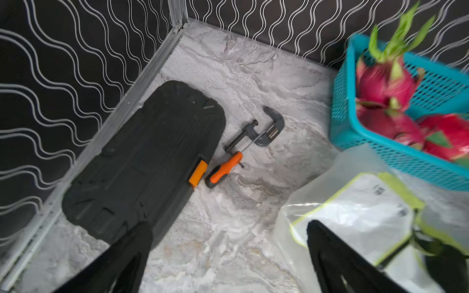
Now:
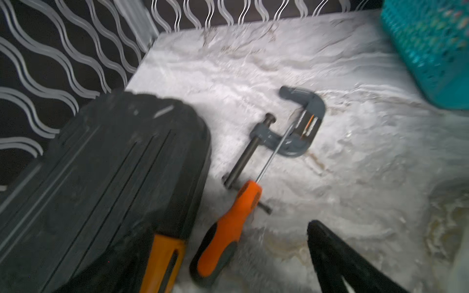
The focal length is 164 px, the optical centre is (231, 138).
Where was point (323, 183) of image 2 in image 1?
[270, 162]
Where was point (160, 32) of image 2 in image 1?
[189, 16]
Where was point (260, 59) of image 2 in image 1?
[259, 80]
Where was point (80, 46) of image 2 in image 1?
[137, 18]
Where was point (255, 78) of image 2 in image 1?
[253, 92]
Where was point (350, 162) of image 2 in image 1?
[284, 156]
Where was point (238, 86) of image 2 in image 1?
[242, 94]
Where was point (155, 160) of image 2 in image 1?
[203, 131]
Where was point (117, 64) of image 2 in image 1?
[154, 35]
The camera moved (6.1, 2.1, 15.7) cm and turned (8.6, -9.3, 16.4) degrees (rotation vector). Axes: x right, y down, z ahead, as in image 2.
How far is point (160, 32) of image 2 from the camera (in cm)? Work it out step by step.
Same point in image 1: (189, 16)
Lens distortion: small, but non-square pixels can throw off triangulation
Estimated depth: about 44.4 cm
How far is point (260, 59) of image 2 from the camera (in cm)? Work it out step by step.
Same point in image 1: (259, 80)
Lens distortion: small, but non-square pixels can throw off triangulation
Estimated depth: about 28.4 cm
